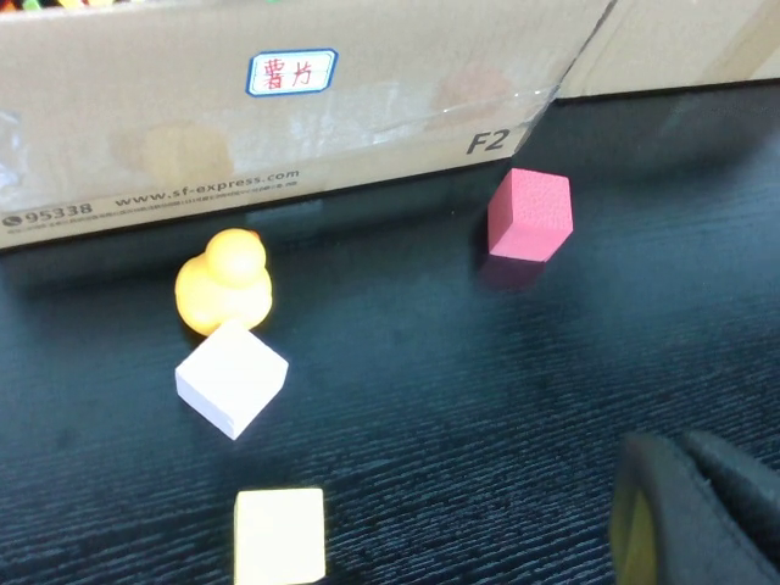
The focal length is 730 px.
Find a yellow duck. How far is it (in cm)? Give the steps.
Pixel: (223, 285)
Edge pixels: (176, 289), (267, 274)
Span in pixels = √((267 - 176)² + (289 - 274)²) = 92 px
Actual span ≈ 4.6 cm
Distance = focal length × actual span / span in pixels = 730 × 4.6 / 92 = 36.5 cm
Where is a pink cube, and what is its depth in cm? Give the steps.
Pixel: (529, 210)
Edge pixels: (525, 258), (536, 173)
Span in pixels = √((536 - 525)² + (258 - 173)²) = 86 px
Actual span ≈ 5.1 cm
Distance = focal length × actual span / span in pixels = 730 × 5.1 / 86 = 43.3 cm
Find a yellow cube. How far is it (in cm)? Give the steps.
Pixel: (280, 523)
Edge pixels: (234, 536), (324, 536)
Span in pixels = 324 - 234 = 90 px
Actual span ≈ 3.7 cm
Distance = focal length × actual span / span in pixels = 730 × 3.7 / 90 = 30.0 cm
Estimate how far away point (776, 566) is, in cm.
8.4
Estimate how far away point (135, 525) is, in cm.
33.3
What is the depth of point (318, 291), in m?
0.41
